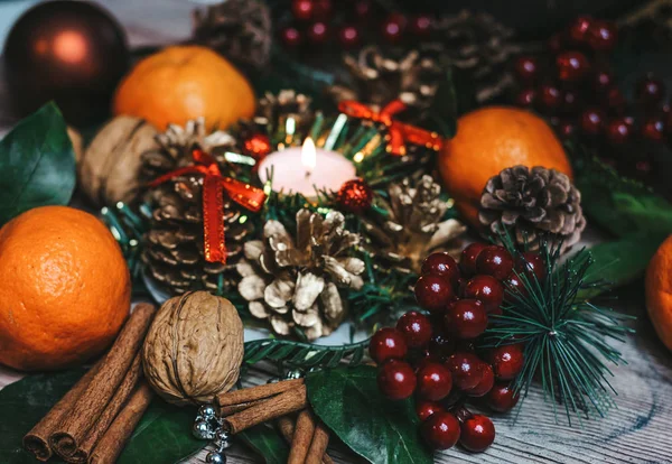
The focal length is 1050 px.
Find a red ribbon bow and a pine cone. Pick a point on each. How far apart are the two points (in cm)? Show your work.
Red ribbon bow: pixel (216, 201), depth ≈ 40.6 cm
Pine cone: pixel (300, 274), depth ≈ 39.4 cm
Difference in the image plane ≈ 4.3 cm
Depth difference = 40.6 - 39.4 = 1.2 cm
Straight-line distance = √(difference in the image plane² + depth difference²) = √(4.3² + 1.2²) = 4.5 cm
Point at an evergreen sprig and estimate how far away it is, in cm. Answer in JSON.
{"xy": [562, 335], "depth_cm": 36.4}
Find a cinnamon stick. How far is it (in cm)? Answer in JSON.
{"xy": [102, 383], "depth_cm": 36.7}
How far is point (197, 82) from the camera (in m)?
0.482
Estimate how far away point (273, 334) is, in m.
0.398
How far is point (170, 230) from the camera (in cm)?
41.5
